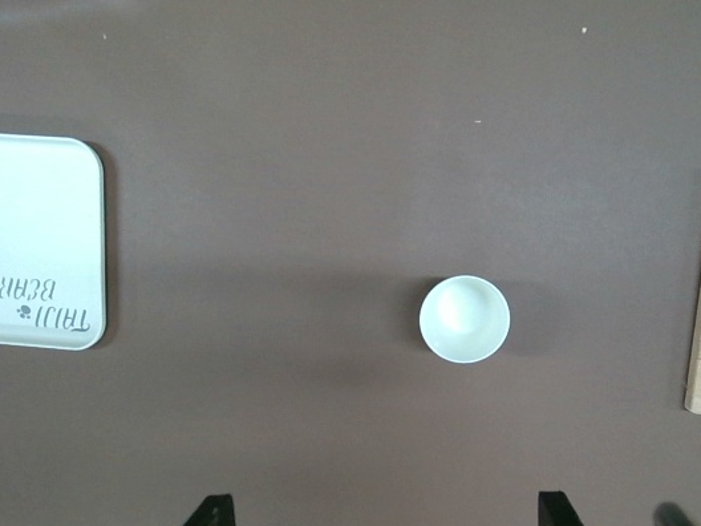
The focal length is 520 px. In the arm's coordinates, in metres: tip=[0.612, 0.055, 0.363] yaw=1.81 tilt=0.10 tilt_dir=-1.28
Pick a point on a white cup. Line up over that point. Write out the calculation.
White cup: at (465, 318)
Spot straight below the gripper: (436, 338)
Gap right in the picture ≈ 0.025 m
Gap up in the picture ≈ 0.010 m
Picture right, in the arm's axes = (cos(yaw), sin(yaw)) = (cos(1.81), sin(1.81)) = (-0.237, 0.972)
Picture up, in the arm's axes = (-sin(yaw), cos(yaw)) = (-0.972, -0.237)
Move = gap right × picture right + gap up × picture up = 0.025 × (-0.237, 0.972) + 0.010 × (-0.972, -0.237) = (-0.016, 0.022) m
Target = tip + move = (0.612, 0.055) + (-0.016, 0.022) = (0.596, 0.077) m
Distance to move = √((-0.016)² + 0.022²) = 0.027 m
Lined up already (within 0.02 m)? 0.027 ≥ 0.02, so no
